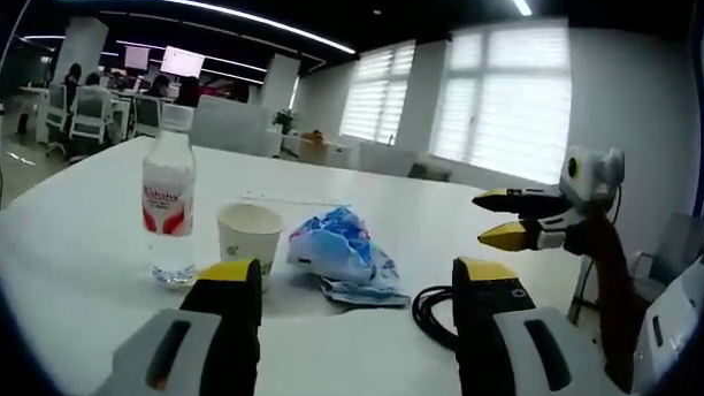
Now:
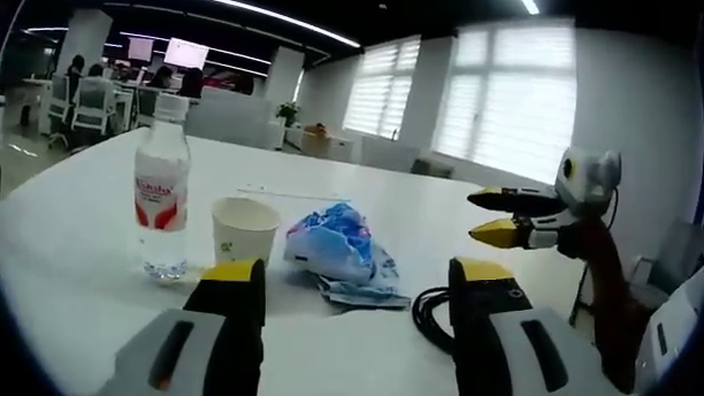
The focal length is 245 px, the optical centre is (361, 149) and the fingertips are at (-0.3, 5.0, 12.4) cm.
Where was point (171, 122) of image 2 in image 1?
[178, 132]
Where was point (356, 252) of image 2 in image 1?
[356, 253]
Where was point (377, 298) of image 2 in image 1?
[378, 297]
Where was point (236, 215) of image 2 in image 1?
[241, 220]
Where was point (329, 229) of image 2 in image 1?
[331, 232]
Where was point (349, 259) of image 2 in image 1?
[350, 261]
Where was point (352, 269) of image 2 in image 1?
[353, 270]
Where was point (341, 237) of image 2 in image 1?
[342, 240]
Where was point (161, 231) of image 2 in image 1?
[169, 237]
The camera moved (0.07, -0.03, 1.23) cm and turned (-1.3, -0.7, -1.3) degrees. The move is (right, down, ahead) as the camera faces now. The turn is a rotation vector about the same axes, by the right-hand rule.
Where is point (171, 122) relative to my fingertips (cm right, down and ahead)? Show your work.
In image 1: (178, 132)
Lens distortion: too large to triangulate
Depth ≈ 15.7 cm
Right of the camera ≈ -15.7 cm
Down from the camera ≈ -2.2 cm
From the fingertips = (right, down, depth) − fingertips = (-15.7, -2.2, 15.7) − (-0.3, 5.0, 12.4) = (-15.4, -7.2, 3.3) cm
Would closing now pinch that exact spot? no
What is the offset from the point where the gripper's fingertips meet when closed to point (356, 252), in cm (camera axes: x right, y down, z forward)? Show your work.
In image 1: (356, 253)
Lens distortion: small
With the camera's turn undone = (356, 253) rotated by (1.3, 0.7, 1.3) degrees = (357, 246)
Disparity in y = 246 − 252 = -6 px, too small to triangulate
Depth ≈ 24.9 cm
Right of the camera ≈ -0.6 cm
Down from the camera ≈ 11.1 cm
From the fingertips = (right, down, depth) − fingertips = (-0.6, 11.1, 24.9) − (-0.3, 5.0, 12.4) = (-0.3, 6.1, 12.5) cm
Would closing now pinch that exact spot? no
